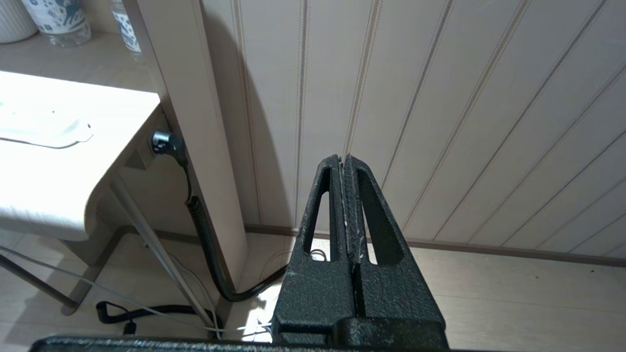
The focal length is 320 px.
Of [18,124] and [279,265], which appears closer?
[18,124]

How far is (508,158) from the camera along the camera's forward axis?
2.363 ft

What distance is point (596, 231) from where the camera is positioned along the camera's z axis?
2.882 ft

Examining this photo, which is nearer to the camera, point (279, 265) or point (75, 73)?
point (75, 73)

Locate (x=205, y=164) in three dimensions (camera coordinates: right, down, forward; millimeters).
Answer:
(-204, -28, 600)

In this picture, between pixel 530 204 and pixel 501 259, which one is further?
pixel 501 259

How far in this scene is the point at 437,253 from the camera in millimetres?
1122

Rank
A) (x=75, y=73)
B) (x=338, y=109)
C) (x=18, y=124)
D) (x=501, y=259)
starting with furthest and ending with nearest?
(x=501, y=259) > (x=338, y=109) > (x=75, y=73) > (x=18, y=124)

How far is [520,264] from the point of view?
43.13 inches

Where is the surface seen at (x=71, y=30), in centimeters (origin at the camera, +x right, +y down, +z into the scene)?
(-39.4, -24.5, 50.8)

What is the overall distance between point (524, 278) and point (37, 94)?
1.373 meters

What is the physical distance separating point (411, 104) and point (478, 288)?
0.742 metres

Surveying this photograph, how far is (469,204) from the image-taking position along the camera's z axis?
2.888ft

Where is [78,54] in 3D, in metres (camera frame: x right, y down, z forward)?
(-0.387, -0.206, 0.512)

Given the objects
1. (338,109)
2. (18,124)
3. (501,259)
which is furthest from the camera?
(501,259)

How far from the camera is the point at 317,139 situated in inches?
31.29

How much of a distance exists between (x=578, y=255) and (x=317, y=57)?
1081 millimetres

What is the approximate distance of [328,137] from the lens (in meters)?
0.783

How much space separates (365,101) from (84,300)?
1.068 m

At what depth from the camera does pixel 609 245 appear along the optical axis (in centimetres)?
92.4

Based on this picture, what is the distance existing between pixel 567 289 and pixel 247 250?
111.6 centimetres

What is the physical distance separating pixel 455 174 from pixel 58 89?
2.706 ft

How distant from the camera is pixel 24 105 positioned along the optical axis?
1.252 feet
